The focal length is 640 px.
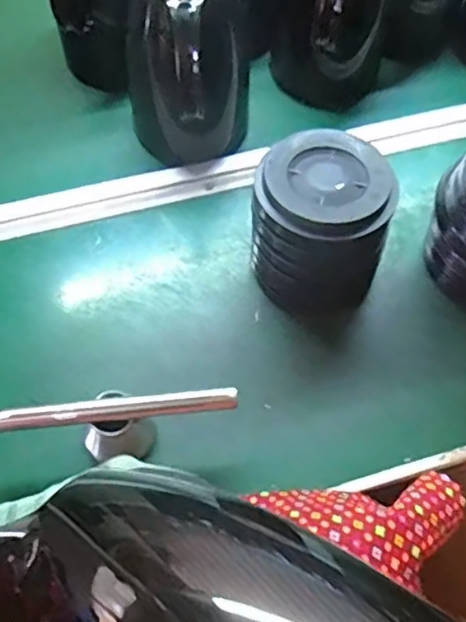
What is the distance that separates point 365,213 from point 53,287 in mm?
310

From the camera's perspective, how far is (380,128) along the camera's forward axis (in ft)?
2.401

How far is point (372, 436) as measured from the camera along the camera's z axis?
59.5 cm

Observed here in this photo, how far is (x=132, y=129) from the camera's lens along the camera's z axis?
29.57 inches

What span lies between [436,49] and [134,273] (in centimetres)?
48.3

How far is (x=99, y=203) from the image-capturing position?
678 mm

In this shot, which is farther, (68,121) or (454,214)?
(68,121)

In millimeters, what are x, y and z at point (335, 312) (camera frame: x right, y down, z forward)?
(99, 1, 621)

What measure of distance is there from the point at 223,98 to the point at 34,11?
0.997 ft

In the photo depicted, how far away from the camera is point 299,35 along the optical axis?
0.737m

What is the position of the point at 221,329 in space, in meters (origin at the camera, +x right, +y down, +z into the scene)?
(-0.011, 0.018, 0.619)

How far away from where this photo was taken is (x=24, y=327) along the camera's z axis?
0.619 metres

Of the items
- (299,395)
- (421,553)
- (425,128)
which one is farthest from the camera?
(425,128)

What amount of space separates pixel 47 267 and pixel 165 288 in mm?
121

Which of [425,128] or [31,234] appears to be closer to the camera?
[31,234]

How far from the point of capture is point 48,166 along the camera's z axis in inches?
31.08

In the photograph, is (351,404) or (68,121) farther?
(68,121)

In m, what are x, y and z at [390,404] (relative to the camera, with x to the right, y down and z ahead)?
(0.149, 0.088, 0.610)

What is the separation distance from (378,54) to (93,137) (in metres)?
0.351

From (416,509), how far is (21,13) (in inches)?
28.75

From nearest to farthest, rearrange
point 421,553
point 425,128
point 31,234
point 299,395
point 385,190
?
point 421,553 < point 385,190 < point 299,395 < point 31,234 < point 425,128

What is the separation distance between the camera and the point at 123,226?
668 mm

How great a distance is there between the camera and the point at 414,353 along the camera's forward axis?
0.635m
